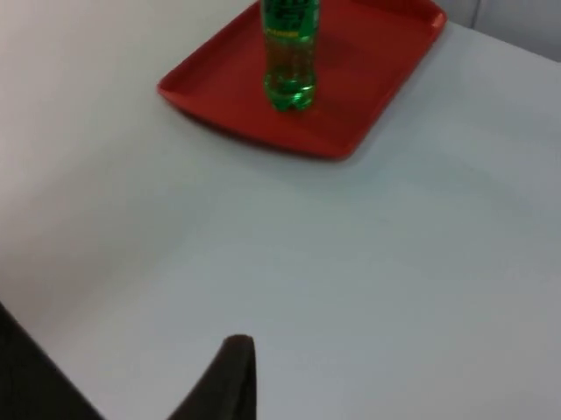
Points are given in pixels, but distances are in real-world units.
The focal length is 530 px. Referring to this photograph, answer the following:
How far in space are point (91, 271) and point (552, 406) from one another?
39.3cm

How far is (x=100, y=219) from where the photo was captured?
528 millimetres

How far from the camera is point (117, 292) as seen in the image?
1.544 feet

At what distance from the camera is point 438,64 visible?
69.1 centimetres

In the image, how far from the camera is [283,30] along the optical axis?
55.5 centimetres

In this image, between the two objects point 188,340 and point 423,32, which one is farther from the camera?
point 423,32

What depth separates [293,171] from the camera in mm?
567

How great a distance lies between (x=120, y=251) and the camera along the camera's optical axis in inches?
19.70

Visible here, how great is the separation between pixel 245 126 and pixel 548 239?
1.074 feet

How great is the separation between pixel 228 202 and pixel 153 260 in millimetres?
97

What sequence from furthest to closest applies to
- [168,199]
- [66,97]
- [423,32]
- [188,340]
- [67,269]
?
[423,32], [66,97], [168,199], [67,269], [188,340]

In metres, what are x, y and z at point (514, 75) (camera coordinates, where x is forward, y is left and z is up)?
(0.672, -0.293, 0.187)

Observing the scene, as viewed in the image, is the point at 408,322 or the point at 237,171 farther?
the point at 237,171

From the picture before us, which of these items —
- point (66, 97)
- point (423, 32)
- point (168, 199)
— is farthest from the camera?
point (423, 32)

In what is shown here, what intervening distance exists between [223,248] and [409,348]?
0.189m

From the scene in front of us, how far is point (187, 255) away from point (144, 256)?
4.0 cm

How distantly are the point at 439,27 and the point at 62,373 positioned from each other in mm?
616

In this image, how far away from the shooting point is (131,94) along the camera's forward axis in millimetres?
660

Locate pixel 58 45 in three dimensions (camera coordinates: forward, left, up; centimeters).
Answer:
(73.4, 30.1, 24.5)

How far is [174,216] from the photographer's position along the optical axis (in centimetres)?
52.8

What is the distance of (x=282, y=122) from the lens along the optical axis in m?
0.613

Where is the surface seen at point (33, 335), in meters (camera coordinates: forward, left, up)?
(0.444, 0.202, -0.091)

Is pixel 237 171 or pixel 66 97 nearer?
pixel 237 171
